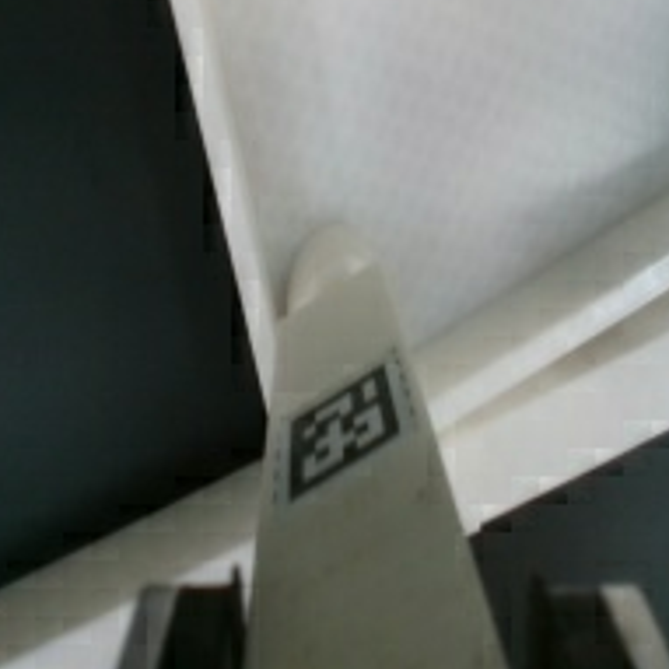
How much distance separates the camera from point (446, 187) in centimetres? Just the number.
18.9
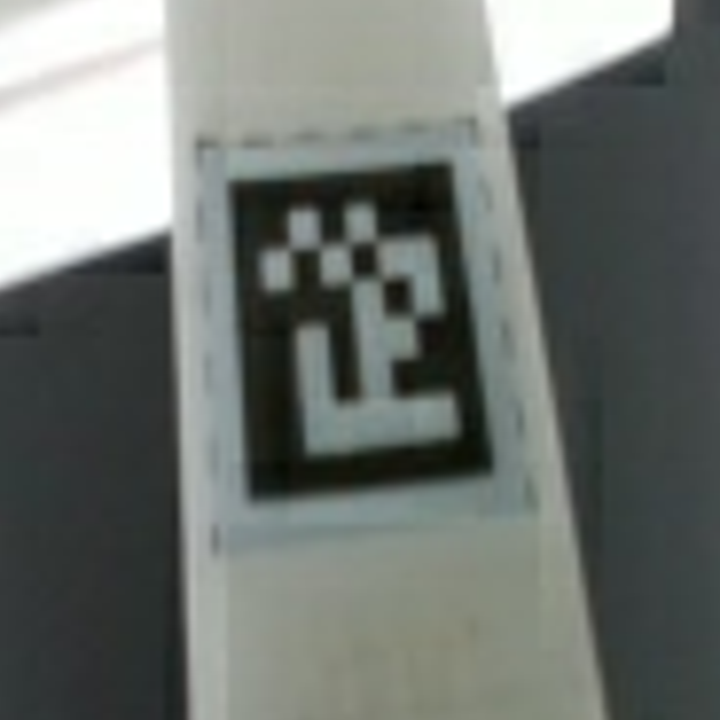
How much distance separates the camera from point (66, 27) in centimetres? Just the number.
20.5
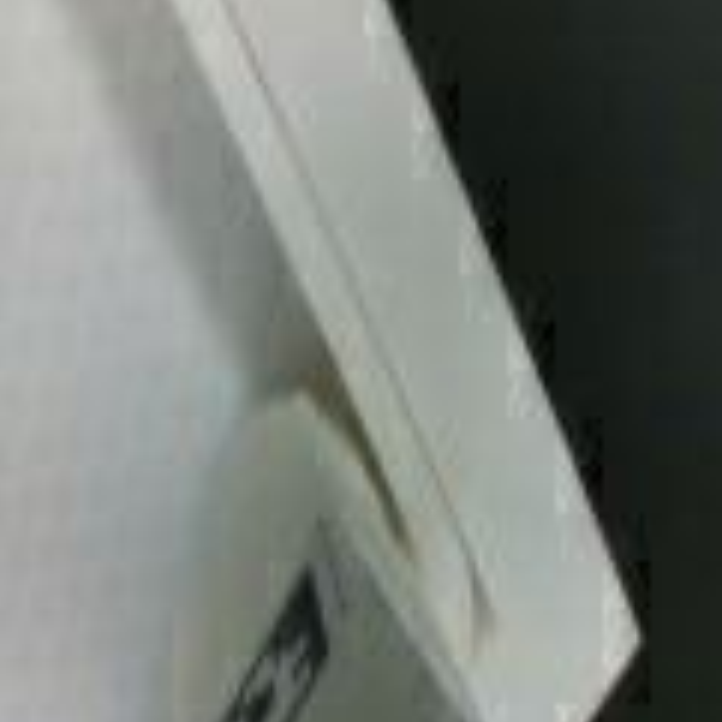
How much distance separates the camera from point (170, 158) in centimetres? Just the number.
18.0
